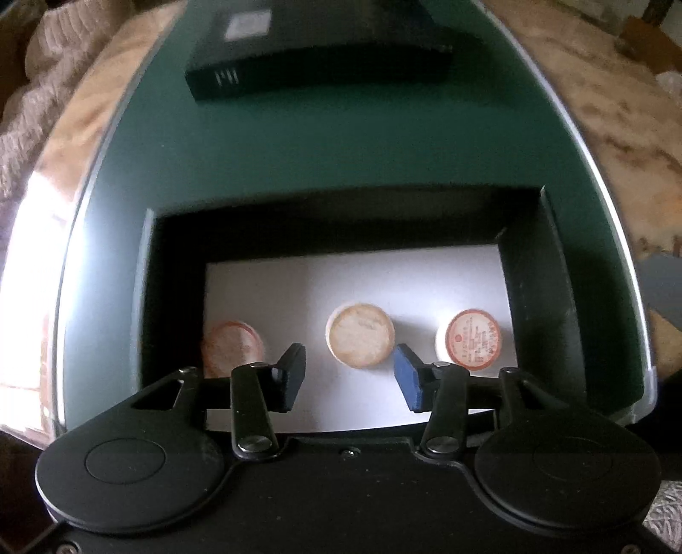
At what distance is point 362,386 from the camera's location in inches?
7.78

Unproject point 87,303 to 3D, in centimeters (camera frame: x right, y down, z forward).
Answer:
(-23.1, 2.5, 21.1)

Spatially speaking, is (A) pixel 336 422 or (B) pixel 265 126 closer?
(A) pixel 336 422

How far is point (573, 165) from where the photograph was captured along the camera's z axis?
0.867 ft

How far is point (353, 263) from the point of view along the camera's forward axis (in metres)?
0.223

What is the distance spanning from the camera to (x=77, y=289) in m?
0.214

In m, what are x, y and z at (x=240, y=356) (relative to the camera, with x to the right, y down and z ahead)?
(-0.065, 0.048, 0.179)

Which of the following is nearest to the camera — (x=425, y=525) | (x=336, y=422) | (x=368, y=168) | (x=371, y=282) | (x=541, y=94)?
(x=425, y=525)

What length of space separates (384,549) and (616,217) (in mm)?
381

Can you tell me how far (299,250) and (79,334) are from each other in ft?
0.704

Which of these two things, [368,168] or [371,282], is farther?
[368,168]

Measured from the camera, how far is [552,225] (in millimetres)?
173

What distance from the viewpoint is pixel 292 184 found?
0.246 meters

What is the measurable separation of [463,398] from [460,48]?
0.426 m

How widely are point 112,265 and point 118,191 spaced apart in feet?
0.265

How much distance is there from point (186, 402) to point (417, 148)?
0.258m

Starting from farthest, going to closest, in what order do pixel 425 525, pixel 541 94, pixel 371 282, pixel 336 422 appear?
pixel 541 94, pixel 371 282, pixel 336 422, pixel 425 525

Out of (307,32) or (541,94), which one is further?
(541,94)

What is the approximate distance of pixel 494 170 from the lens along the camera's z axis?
10.06 inches

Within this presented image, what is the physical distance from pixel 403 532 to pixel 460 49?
46.0 cm

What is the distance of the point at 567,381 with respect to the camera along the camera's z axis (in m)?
0.154

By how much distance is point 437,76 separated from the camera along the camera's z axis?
287 millimetres

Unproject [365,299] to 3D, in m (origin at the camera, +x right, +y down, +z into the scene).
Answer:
(0.012, 0.016, 0.215)
